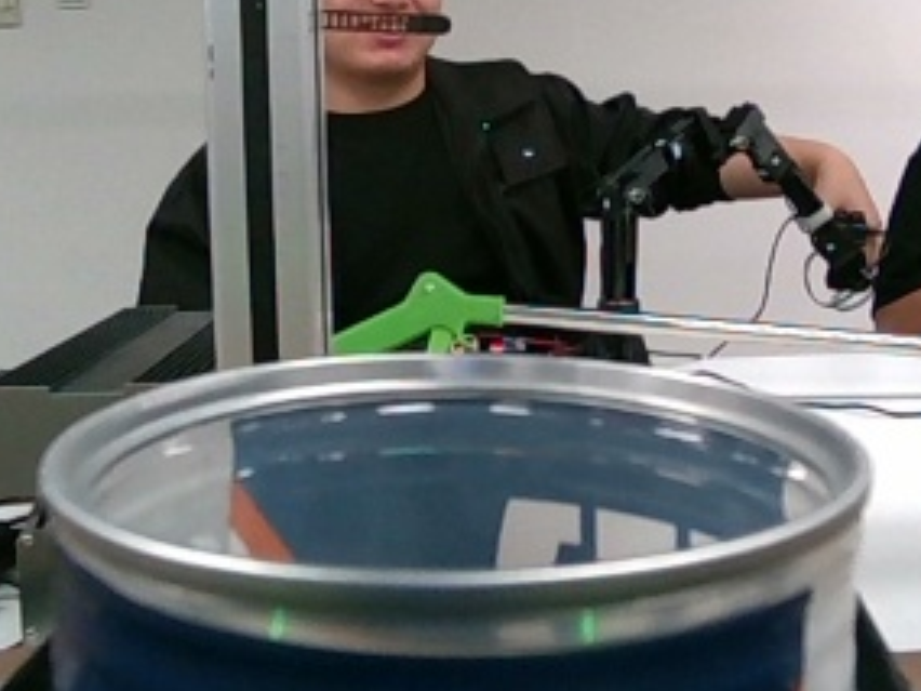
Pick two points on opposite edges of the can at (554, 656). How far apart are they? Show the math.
True span: about 6.8 cm
Opposite edges: (53, 656), (851, 656)
Span in the image = 851 - 53 = 798 px
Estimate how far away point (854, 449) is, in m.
0.125
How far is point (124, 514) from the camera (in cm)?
12.8
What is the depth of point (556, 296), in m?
1.538
